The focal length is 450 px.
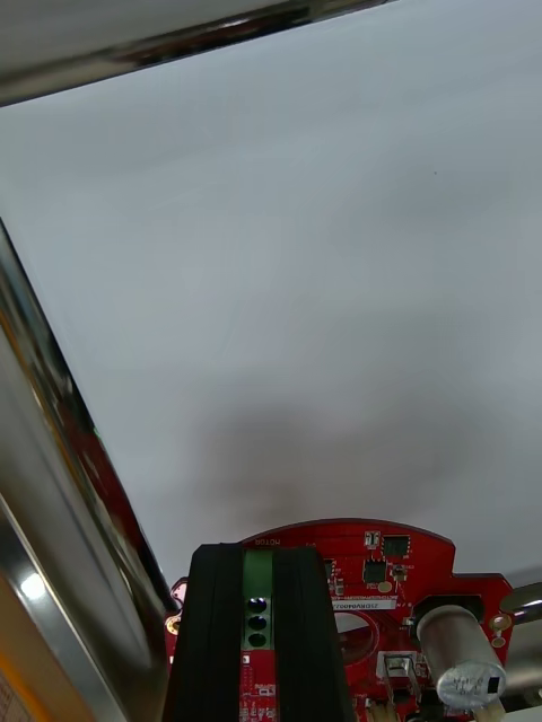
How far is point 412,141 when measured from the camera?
11.9 cm

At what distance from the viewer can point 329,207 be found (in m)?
0.123

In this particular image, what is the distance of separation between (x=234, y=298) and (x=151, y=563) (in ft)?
0.337

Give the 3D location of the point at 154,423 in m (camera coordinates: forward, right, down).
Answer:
(0.142, -0.034, 0.024)

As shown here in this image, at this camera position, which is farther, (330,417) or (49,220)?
(330,417)

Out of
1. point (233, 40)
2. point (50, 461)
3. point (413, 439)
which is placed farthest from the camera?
point (413, 439)

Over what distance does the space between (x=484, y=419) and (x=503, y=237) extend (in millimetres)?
61

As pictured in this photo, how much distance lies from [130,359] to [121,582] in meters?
0.079

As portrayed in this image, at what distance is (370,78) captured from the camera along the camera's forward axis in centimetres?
11.3

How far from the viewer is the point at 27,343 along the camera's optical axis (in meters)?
0.125

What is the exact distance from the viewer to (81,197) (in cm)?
11.7

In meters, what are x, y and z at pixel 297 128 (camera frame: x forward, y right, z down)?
(0.116, 0.010, -0.058)

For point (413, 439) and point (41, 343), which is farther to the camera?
point (413, 439)

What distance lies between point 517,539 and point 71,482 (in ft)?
0.553

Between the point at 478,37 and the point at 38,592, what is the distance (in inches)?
7.78

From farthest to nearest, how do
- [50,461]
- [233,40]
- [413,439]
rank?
1. [413,439]
2. [50,461]
3. [233,40]

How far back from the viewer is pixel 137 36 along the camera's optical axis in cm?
10.3

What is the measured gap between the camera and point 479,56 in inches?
4.47

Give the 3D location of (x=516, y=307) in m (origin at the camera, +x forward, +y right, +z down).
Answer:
(0.139, 0.081, -0.013)

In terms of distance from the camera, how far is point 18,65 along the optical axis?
0.337 feet

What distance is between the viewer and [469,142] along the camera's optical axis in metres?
0.120

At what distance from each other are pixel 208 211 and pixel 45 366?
0.213ft

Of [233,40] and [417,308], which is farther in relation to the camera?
[417,308]
